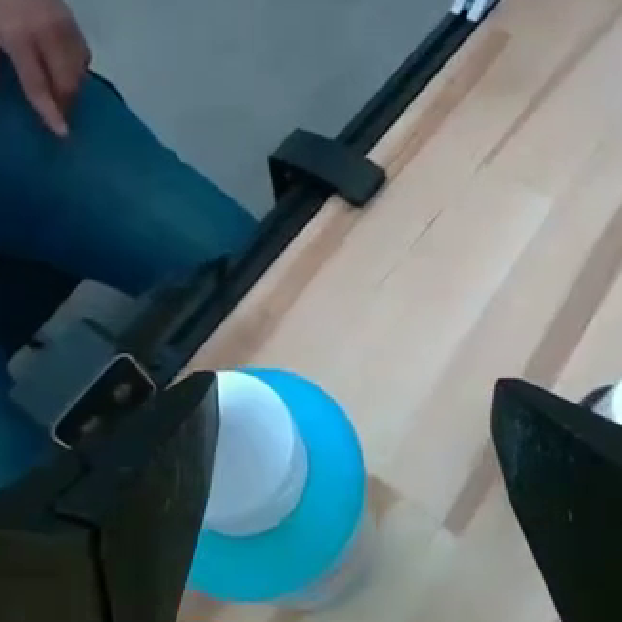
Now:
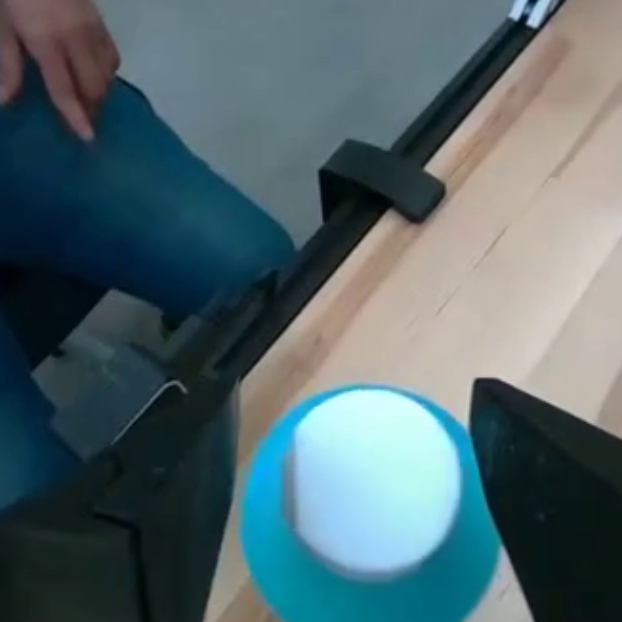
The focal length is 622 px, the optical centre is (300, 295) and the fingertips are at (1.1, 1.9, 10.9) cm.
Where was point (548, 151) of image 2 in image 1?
[482, 139]
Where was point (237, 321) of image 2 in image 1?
[188, 300]
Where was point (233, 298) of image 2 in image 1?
[182, 278]
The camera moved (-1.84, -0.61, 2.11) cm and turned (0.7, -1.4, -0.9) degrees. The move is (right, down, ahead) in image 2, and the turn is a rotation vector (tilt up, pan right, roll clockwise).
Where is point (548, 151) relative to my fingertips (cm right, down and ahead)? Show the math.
In image 1: (482, 139)
Lens distortion: small
Corrected for the turn = (482, 139) rotated by (-0.7, 1.4, 0.9) degrees = (500, 149)
Shift in x = 500 - 548 = -48 px
Pixels from centre = 500 - 300 = 200 px
Depth = (focal length * move right - pixels from centre * move ahead) / shift = (622 * (-1.84) - 200 * 2.11) / (-48) = (-1144.48 - 422) / (-48) = -1566.48 / (-48) = 32.6 cm
Right of the camera: about 13.1 cm
Down from the camera: about -7.6 cm
Offset = (right, down, depth) - fingertips = (13.1, -7.6, 32.6) - (1.1, 1.9, 10.9) = (12.0, -9.5, 21.7) cm
Between the fingers? no
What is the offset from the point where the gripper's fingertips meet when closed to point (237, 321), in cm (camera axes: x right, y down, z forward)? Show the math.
In image 1: (188, 300)
Lens distortion: small
Corrected for the turn = (188, 300) rotated by (-0.7, 1.4, 0.9) degrees = (203, 306)
Shift in x = 203 - 237 = -34 px
Pixels from centre = 203 - 300 = -97 px
Depth = (focal length * move right - pixels from centre * move ahead) / shift = (622 * (-1.84) - (-97) * 2.11) / (-34) = (-1144.48 - (-204.67)) / (-34) = -939.81 / (-34) = 27.6 cm
Right of the camera = (x - centre x) * depth / focal length = (237 - 300) * 27.6 / 622 = -2.8 cm
Down from the camera = (y - centre y) * depth / focal length = (321 - 295) * 27.6 / 622 = 1.2 cm
Offset = (right, down, depth) - fingertips = (-2.8, 1.2, 27.6) - (1.1, 1.9, 10.9) = (-3.9, -0.7, 16.7) cm
Between the fingers? no
